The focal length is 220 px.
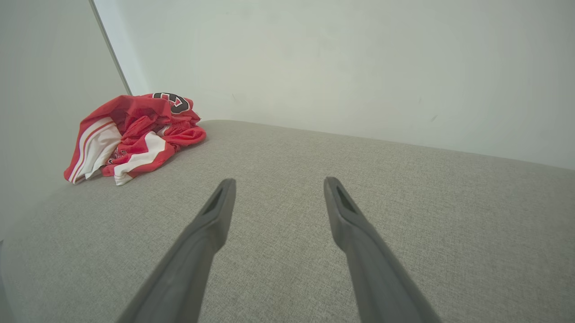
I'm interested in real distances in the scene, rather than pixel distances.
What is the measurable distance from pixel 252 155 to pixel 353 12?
0.383 m

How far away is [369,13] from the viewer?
441mm

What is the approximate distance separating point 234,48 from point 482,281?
757mm

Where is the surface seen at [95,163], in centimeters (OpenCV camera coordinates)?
(-35.3, -2.9, 38.5)

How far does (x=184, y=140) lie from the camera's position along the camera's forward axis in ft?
1.372

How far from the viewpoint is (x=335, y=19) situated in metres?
0.480

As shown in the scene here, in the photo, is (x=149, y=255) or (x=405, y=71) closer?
(x=149, y=255)

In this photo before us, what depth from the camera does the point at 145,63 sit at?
929mm

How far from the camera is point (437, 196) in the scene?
23.6 centimetres

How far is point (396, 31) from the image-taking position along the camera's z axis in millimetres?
431

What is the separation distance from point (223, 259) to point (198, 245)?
15.0 cm

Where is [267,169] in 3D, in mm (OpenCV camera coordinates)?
(-32, -13, 321)

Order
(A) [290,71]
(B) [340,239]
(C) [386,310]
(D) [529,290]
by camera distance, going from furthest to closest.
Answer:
(A) [290,71]
(D) [529,290]
(B) [340,239]
(C) [386,310]

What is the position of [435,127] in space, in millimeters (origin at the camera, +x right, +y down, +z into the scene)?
(321, -113, 473)

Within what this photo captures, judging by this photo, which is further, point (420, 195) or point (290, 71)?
point (290, 71)

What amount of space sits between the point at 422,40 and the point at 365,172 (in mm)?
332

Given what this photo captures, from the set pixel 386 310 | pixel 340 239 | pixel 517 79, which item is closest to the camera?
pixel 386 310

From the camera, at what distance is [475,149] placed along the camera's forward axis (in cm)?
45.2

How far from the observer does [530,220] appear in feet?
0.637

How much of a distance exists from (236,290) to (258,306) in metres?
0.025

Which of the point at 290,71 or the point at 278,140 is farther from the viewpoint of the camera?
the point at 290,71

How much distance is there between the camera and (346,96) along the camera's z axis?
54.8cm

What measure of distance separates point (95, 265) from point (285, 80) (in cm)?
57.5
